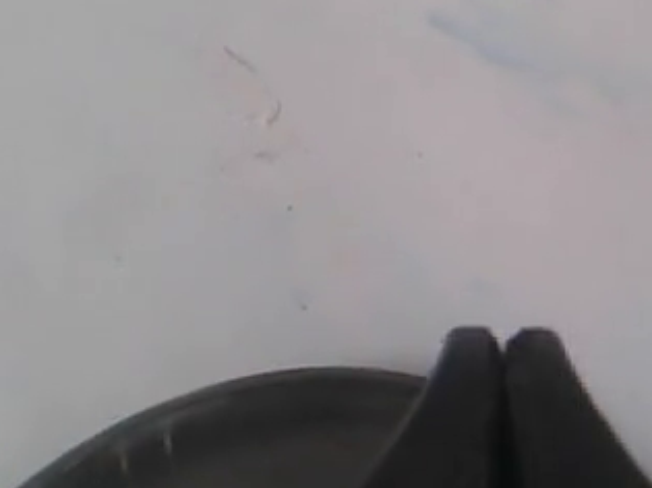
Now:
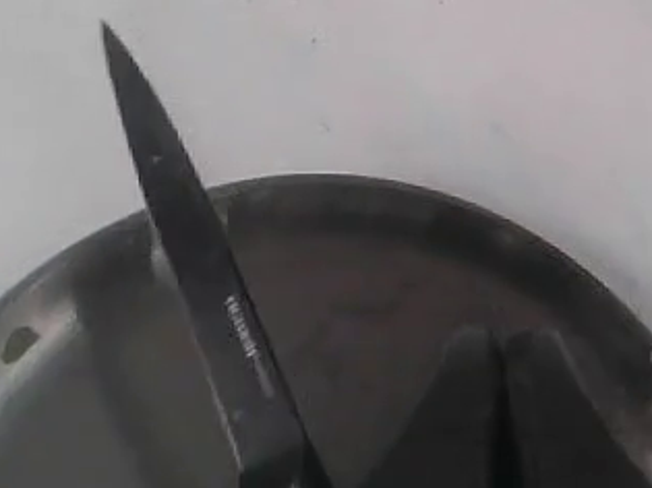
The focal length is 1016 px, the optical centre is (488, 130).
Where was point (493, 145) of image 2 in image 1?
[478, 313]
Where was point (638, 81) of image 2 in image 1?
[627, 226]
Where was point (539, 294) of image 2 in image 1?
hidden
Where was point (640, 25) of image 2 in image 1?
[628, 164]
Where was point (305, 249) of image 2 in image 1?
[279, 453]
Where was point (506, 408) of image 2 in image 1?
on the gripper
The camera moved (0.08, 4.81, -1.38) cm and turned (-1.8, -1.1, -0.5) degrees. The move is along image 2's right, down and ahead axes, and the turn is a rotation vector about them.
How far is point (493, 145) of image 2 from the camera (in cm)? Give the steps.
Match in image 1: (478, 313)
Lens distortion: small
Without the rotation = (478, 313) rotated by (1.8, 1.1, 0.5) degrees = (496, 280)
Disparity in y = 280 - 145 = 135 px
Pixels from centre = 280 - 130 = 150 px
Depth = (focal length * move down - pixels from centre * move ahead) / disparity = (1016 * 4.81 - 150 * (-1.38)) / 135 = (4886.96 - (-207)) / 135 = 5093.96 / 135 = 37.7 cm
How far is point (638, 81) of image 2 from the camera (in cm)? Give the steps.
Match in image 1: (627, 226)
Lens distortion: small
Without the rotation = (627, 226) rotated by (1.8, 1.1, 0.5) degrees = (646, 195)
Disparity in y = 195 - 81 = 114 px
Pixels from centre = 195 - 130 = 65 px
Depth = (focal length * move down - pixels from centre * move ahead) / disparity = (1016 * 4.81 - 65 * (-1.38)) / 114 = (4886.96 - (-89.7)) / 114 = 4976.66 / 114 = 43.7 cm
